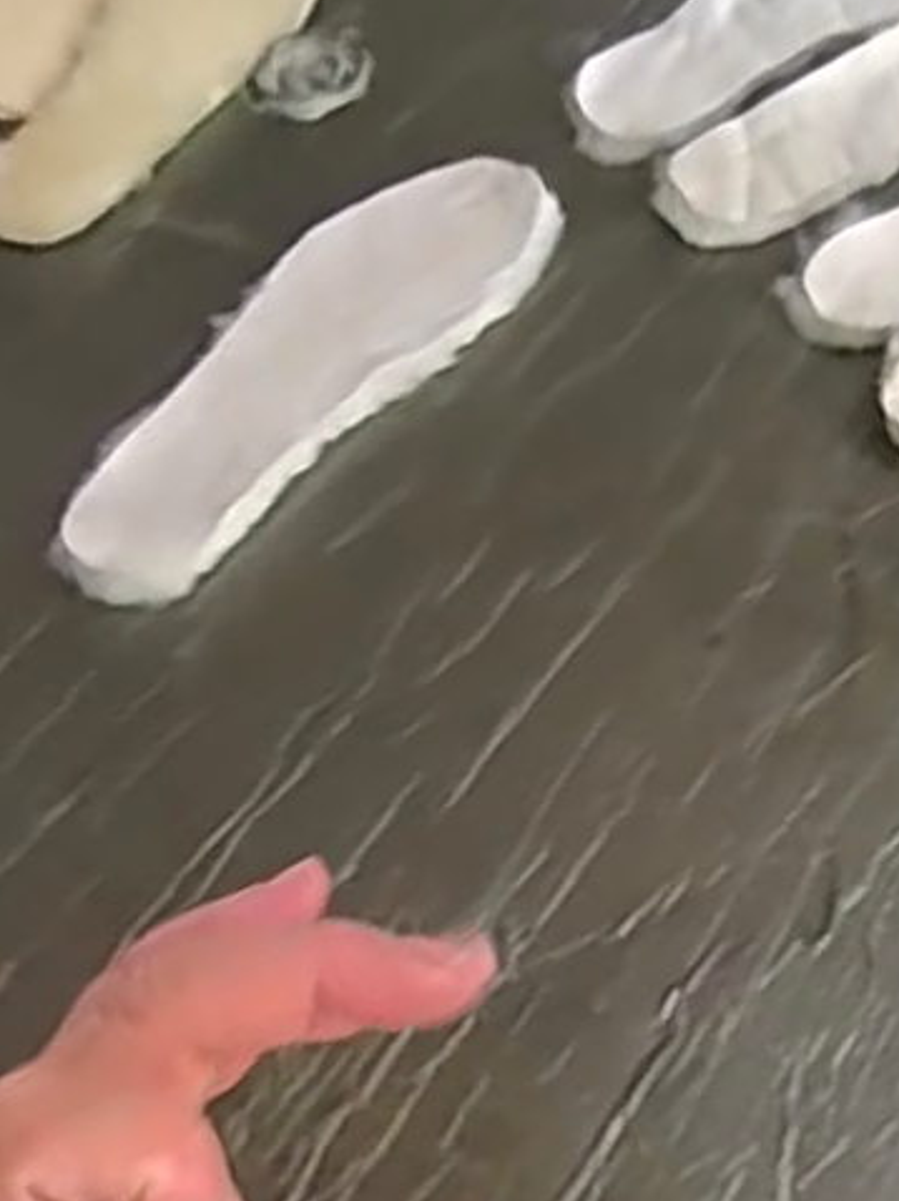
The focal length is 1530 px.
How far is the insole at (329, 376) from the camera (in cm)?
68.3
